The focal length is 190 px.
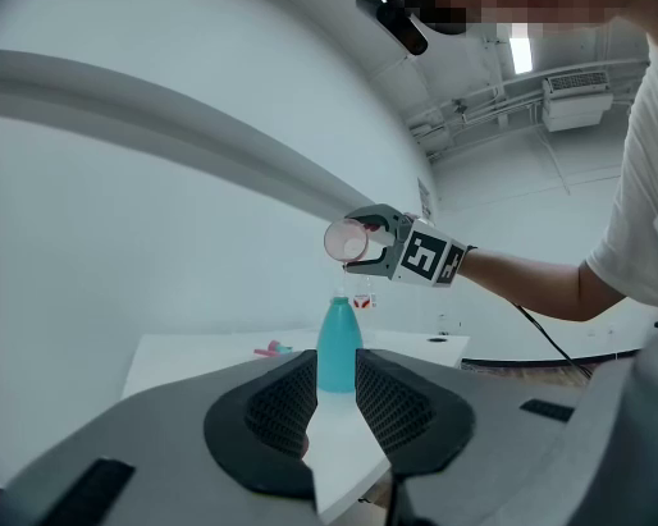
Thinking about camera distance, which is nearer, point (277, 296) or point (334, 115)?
point (277, 296)

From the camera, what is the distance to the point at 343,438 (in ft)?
0.500

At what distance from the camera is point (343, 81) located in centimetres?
110.2

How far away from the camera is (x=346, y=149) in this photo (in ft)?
3.295

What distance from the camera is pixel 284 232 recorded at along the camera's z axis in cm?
85.0

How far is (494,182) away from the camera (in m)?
2.028

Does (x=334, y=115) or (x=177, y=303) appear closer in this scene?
(x=177, y=303)

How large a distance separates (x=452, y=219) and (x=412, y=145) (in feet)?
3.783

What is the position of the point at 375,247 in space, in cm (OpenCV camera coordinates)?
(33.7, -11.1, 136.7)

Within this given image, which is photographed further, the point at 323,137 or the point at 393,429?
the point at 323,137

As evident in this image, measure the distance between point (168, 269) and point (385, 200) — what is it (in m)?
1.258

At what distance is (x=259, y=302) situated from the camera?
2.382ft

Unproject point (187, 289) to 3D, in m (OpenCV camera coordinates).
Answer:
(-0.460, 0.089, 0.551)

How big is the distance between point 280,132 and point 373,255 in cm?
94.9

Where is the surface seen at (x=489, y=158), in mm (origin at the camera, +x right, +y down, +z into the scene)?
(2306, -1505, 2077)

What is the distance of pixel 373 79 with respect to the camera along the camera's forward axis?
147.9 centimetres

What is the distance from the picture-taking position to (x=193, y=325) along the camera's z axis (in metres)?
0.551

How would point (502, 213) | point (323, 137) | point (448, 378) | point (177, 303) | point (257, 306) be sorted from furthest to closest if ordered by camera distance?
point (502, 213) > point (323, 137) > point (257, 306) > point (177, 303) > point (448, 378)

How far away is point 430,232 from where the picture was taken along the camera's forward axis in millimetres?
226

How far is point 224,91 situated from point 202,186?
14.30 inches

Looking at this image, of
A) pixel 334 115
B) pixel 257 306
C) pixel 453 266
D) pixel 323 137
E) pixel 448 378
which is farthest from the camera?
pixel 334 115

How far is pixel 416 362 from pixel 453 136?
10.970 feet

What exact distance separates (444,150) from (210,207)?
319.3cm
